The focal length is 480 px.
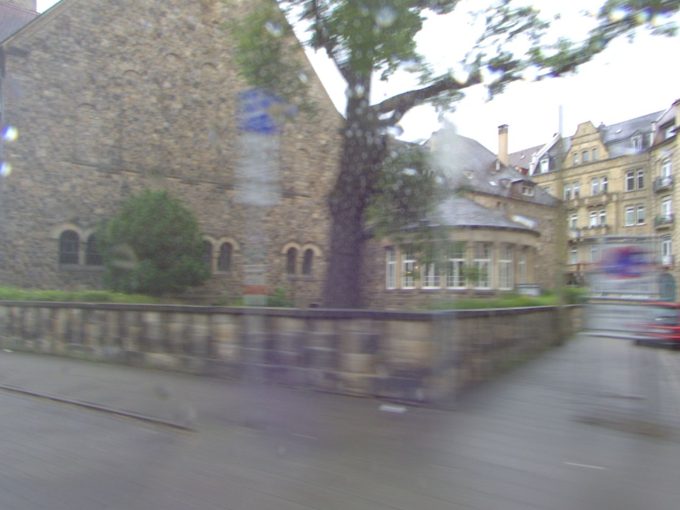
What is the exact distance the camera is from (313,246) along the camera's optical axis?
2711cm

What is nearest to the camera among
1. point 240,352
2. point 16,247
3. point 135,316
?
point 240,352

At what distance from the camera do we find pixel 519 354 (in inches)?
400

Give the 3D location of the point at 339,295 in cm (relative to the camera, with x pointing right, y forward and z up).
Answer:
(-1, 1171, -96)

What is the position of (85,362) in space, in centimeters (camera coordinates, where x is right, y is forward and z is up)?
(-484, 918, -198)

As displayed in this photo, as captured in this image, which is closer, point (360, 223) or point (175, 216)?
point (360, 223)

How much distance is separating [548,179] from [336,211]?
177ft

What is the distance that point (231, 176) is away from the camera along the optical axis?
2472 centimetres

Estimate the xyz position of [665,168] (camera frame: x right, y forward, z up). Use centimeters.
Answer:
(3227, 4709, 826)

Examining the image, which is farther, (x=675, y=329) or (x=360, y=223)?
(x=675, y=329)

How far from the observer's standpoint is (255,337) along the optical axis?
7211mm

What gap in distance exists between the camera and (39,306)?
10703mm

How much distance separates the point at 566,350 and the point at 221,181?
17.5m

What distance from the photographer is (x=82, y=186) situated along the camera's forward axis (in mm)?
21041

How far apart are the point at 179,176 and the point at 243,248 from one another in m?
4.55

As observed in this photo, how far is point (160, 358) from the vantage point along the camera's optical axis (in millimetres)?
8397

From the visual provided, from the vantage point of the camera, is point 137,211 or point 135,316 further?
point 137,211

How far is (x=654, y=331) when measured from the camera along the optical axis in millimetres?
5217

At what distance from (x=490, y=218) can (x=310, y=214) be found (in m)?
10.3

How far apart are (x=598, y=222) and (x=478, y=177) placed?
2240 centimetres

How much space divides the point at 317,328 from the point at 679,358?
40.7 ft

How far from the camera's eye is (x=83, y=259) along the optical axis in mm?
20991

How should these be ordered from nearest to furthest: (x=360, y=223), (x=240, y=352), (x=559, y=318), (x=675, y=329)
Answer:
(x=240, y=352), (x=360, y=223), (x=559, y=318), (x=675, y=329)
